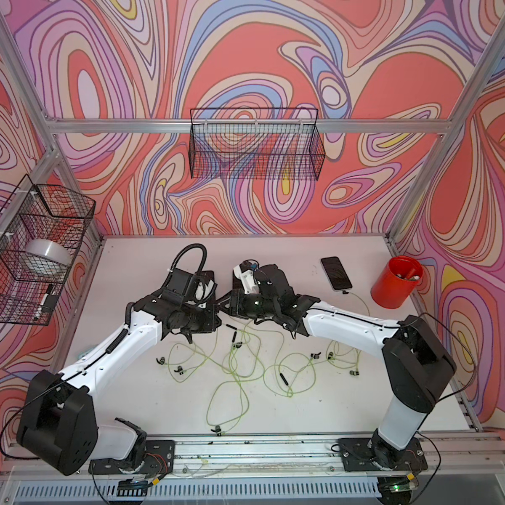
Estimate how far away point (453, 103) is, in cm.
87.2
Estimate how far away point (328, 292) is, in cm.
106.0
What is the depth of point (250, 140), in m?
0.976
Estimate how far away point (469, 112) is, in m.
0.865
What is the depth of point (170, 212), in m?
1.186
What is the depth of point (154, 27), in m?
0.755
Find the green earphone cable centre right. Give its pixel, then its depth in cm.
(278, 364), 89.9 cm
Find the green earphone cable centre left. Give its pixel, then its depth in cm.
(224, 430), 79.6 cm
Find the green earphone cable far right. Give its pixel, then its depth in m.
(353, 370), 0.886 m
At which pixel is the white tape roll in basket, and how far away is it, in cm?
(51, 249), 75.4 cm
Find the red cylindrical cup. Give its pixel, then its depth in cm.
(401, 275), 101.3 cm
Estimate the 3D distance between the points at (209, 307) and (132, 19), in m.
0.716
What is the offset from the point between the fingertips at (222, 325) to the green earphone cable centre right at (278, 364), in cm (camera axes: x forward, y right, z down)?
7.3, 16.2, 12.7
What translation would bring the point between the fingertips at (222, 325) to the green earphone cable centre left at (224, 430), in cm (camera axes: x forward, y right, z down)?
-3.0, 0.6, 26.4
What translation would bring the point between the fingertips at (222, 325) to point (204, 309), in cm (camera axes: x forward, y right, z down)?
-7.7, -4.1, -5.4
